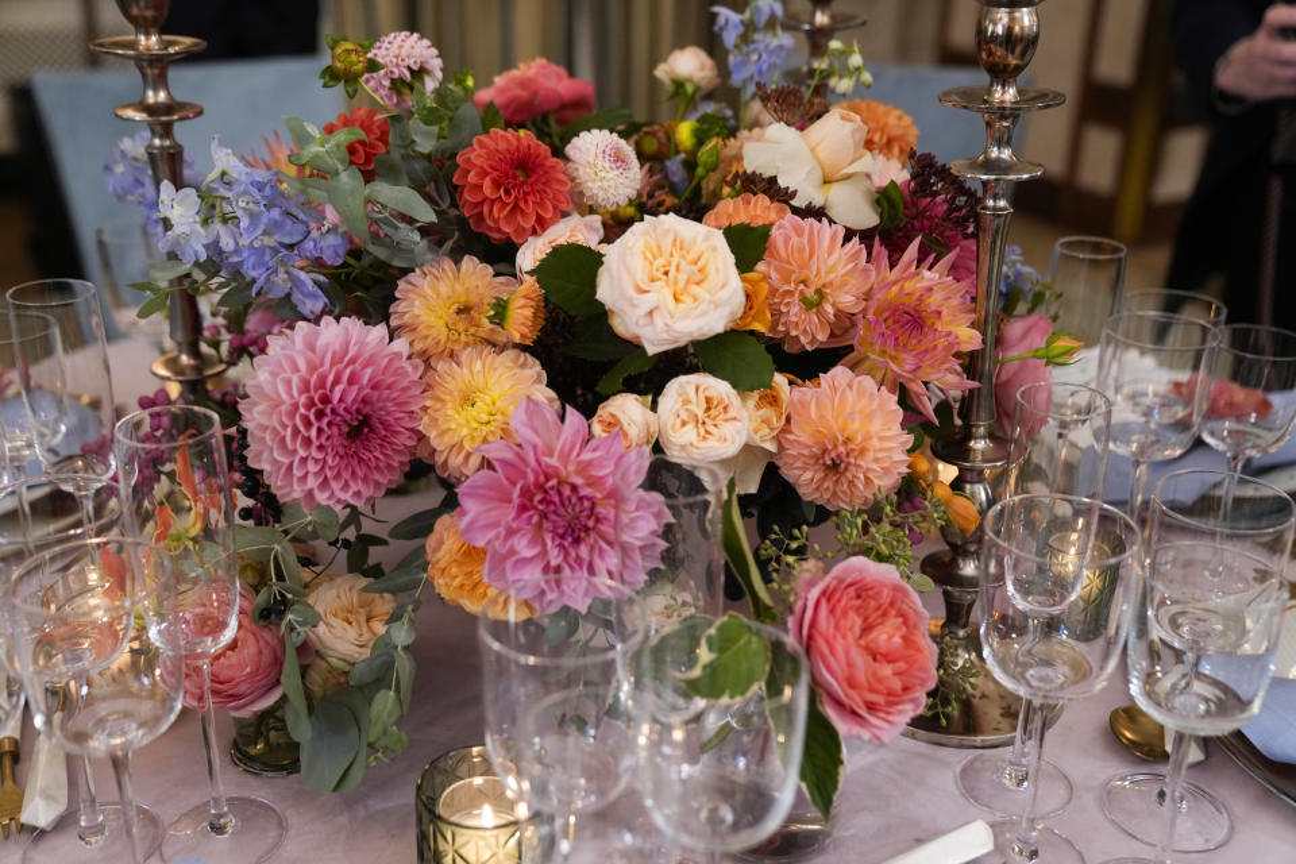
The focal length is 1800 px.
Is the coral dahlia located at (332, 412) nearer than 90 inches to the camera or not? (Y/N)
Y.
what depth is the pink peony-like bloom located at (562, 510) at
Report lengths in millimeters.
911 millimeters.
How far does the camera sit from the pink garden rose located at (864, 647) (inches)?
35.4 inches.
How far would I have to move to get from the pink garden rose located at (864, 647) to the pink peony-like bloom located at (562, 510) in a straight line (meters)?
0.167 meters.
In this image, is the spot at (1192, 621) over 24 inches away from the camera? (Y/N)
Y.
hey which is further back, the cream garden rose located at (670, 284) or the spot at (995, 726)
The spot at (995, 726).
